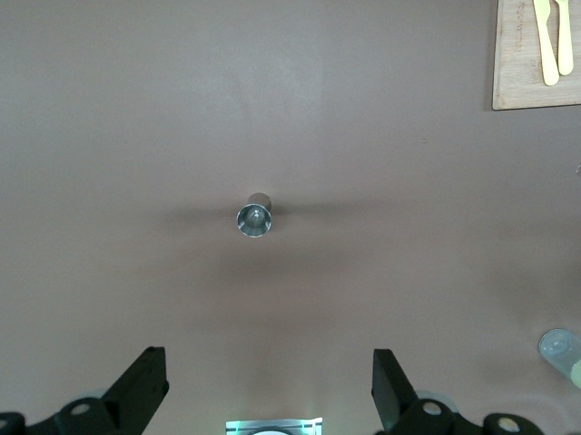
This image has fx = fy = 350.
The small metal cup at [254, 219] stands 10.7 cm high.
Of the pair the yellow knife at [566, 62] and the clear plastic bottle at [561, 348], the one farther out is the clear plastic bottle.
